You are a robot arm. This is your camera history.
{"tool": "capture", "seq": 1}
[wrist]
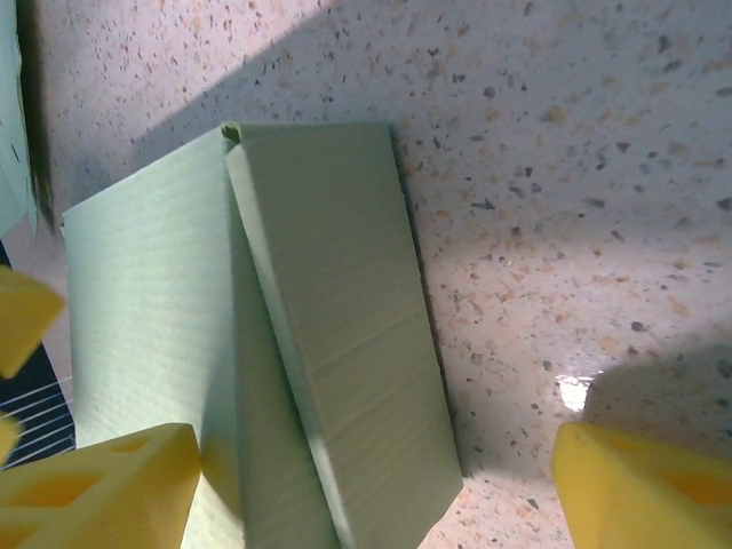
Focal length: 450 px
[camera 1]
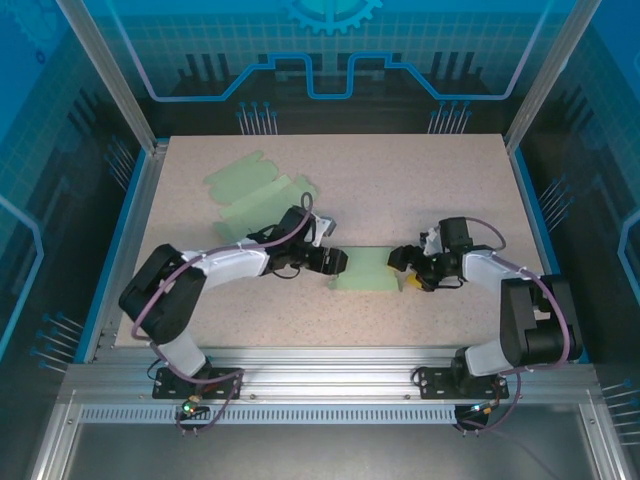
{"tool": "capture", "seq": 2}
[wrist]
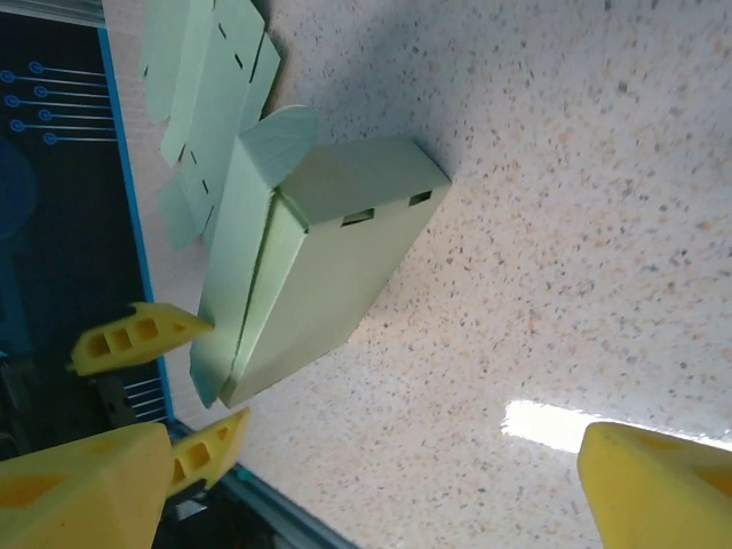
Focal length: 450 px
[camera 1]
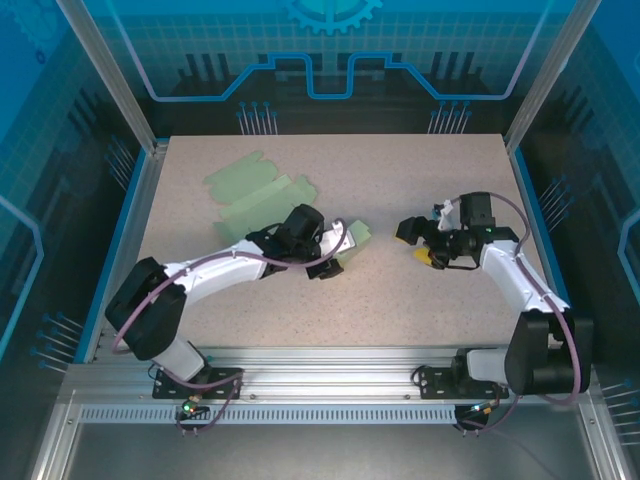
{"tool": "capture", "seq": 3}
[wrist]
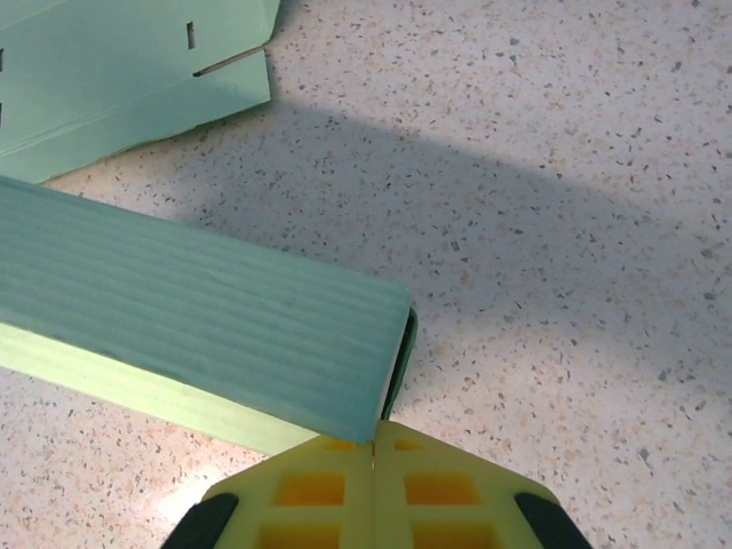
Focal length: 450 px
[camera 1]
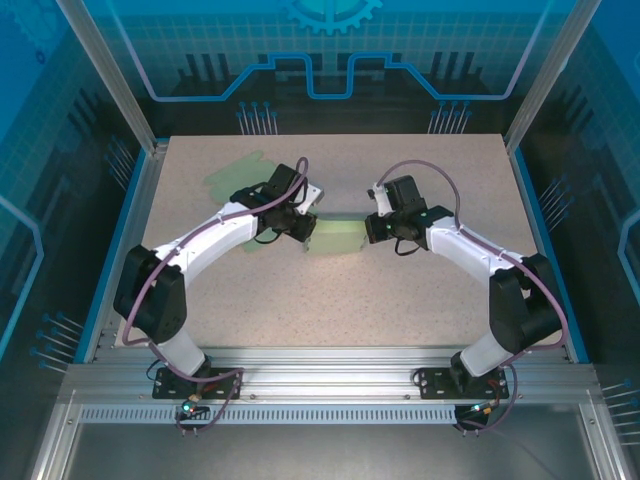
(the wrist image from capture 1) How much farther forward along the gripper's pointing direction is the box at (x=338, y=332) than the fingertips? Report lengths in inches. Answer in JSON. {"result_in": 0.4}
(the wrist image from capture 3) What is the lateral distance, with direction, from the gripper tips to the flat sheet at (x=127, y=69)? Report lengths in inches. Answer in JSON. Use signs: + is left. {"left_in": 5.9}
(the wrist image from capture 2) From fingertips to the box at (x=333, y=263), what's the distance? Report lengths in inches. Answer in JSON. {"result_in": 4.7}
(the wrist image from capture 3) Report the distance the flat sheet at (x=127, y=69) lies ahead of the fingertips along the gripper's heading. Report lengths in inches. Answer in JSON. {"result_in": 9.2}
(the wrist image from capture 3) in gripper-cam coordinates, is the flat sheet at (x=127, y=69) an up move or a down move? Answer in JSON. {"result": "up"}
